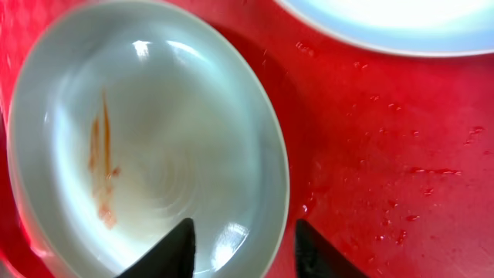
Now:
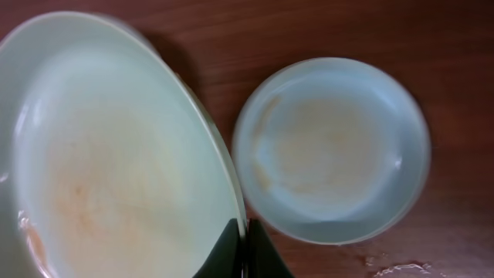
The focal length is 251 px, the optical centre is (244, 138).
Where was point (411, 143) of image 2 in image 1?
out of view
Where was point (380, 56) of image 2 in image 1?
out of view
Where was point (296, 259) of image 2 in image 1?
out of view
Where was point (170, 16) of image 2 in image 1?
out of view
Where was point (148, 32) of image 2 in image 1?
out of view
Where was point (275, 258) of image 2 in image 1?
on the gripper
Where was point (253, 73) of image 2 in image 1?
out of view
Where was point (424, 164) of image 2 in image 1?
out of view
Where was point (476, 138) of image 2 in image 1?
out of view
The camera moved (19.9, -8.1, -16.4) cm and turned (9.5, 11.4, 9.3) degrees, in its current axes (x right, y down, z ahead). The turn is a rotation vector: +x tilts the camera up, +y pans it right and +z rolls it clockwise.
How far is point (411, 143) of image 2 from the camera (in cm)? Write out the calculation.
Same point in image 1: out of view, so can't triangulate
Depth by eye ≈ 24.3 cm
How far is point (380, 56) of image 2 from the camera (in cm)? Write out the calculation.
Same point in image 1: out of view, so can't triangulate
Depth by eye ≈ 25.9 cm
